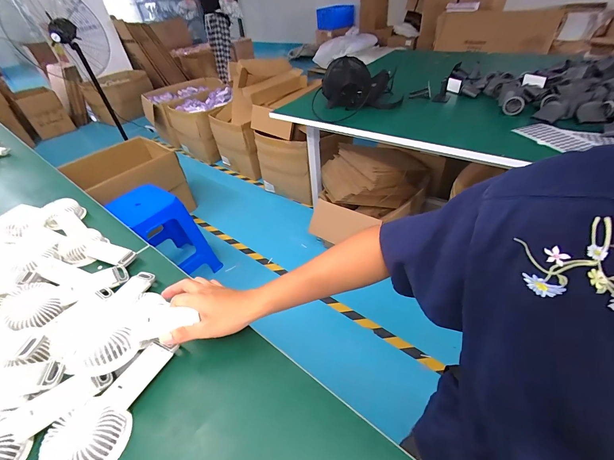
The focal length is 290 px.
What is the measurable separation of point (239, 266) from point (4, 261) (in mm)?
943

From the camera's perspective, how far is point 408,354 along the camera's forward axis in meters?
1.120

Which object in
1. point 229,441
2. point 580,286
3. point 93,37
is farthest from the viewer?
point 93,37

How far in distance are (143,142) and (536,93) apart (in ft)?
6.546

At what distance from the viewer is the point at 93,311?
1.614 feet

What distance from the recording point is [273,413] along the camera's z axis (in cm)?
38.0

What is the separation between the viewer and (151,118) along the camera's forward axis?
96.45 inches

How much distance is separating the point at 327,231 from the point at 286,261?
0.751 metres

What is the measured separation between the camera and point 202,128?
2187 millimetres

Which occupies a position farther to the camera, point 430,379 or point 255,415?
point 430,379

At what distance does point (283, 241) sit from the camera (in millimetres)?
1997

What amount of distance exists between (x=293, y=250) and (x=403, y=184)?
91.8 centimetres

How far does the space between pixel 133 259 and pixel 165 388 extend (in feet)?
0.948

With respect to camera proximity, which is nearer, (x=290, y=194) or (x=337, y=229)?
(x=337, y=229)

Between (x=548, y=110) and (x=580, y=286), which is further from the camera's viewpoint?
(x=548, y=110)

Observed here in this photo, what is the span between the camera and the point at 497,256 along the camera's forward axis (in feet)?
0.728

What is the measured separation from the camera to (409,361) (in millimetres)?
1104

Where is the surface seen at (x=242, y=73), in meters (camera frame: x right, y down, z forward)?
(-0.380, -0.925, 1.714)

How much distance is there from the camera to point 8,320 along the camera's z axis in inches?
18.10

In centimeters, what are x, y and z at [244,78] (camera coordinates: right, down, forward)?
(-37.5, -90.3, 172.7)

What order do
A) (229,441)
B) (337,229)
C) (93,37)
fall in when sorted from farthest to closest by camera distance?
(93,37) > (337,229) > (229,441)

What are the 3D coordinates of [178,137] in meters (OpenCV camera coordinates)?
(-1.075, -0.782, 2.430)

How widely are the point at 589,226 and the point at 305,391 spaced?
1.169ft
